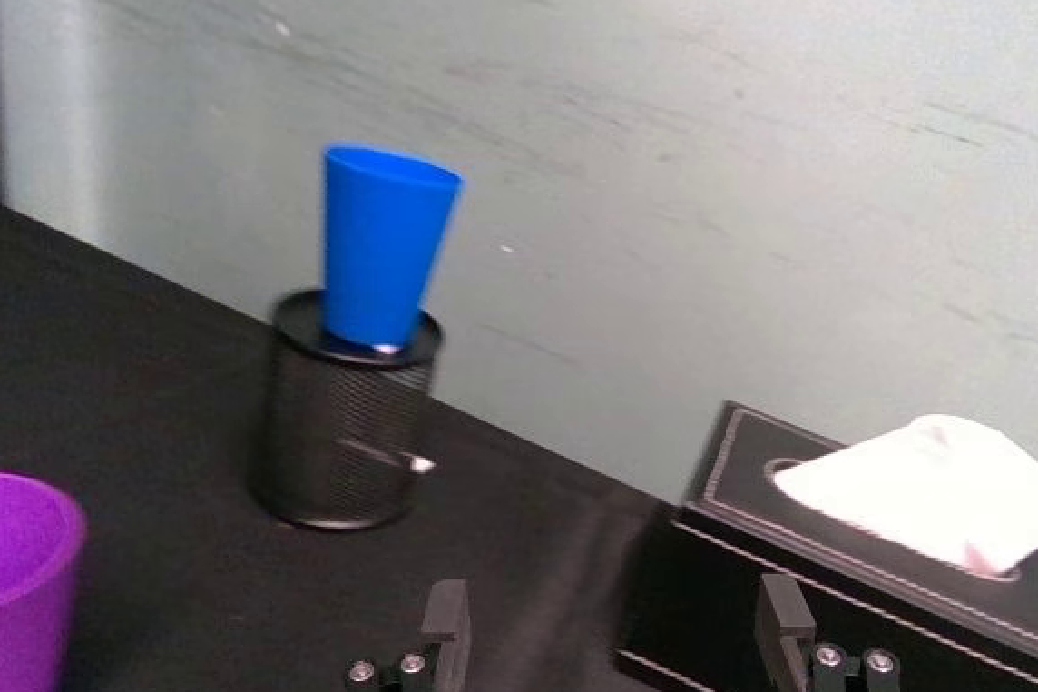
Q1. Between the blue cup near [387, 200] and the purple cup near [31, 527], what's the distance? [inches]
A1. roughly 6.8 inches

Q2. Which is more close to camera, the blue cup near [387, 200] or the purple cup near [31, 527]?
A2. It looks like the purple cup is nearer.

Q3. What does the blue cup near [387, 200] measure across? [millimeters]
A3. 49 millimeters

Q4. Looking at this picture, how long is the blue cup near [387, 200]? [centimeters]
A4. Somewhere around 9.4 centimeters.

